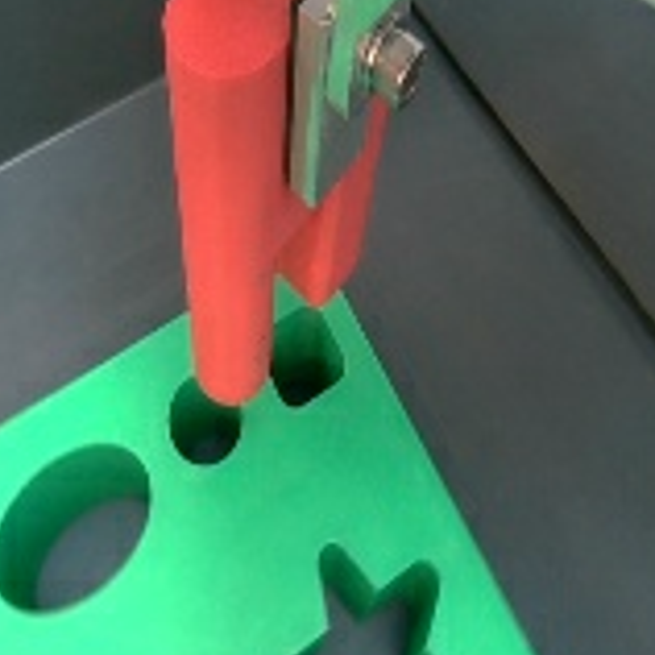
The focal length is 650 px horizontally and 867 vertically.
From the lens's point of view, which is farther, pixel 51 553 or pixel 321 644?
pixel 51 553

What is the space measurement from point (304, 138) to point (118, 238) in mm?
212

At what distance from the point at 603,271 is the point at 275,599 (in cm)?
20.5

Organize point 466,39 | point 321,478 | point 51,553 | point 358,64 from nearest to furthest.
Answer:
1. point 358,64
2. point 321,478
3. point 51,553
4. point 466,39

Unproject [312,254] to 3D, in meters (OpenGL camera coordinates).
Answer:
(-0.004, 0.015, -0.179)

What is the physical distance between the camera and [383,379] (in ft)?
0.801

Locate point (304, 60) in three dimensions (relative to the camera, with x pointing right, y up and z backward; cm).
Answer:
(-0.4, 3.6, -11.3)

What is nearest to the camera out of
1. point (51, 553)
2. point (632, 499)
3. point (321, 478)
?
point (321, 478)

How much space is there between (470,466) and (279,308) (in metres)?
0.099

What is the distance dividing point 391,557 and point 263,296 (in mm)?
97

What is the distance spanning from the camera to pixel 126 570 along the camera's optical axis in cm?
21.1

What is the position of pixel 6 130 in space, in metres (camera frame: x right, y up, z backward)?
(-0.166, 0.076, -0.311)

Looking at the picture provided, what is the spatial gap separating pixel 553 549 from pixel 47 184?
0.876ft

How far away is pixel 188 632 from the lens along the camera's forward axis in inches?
8.15

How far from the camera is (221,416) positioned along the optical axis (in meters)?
0.262

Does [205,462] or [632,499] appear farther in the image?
[632,499]

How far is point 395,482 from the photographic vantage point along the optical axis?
231mm

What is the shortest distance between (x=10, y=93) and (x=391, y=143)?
199mm

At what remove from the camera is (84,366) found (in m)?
0.286

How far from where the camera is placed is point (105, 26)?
313 millimetres

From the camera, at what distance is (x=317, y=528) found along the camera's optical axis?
22.3 cm

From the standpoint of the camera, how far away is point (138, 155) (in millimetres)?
329

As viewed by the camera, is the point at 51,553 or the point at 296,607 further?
the point at 51,553
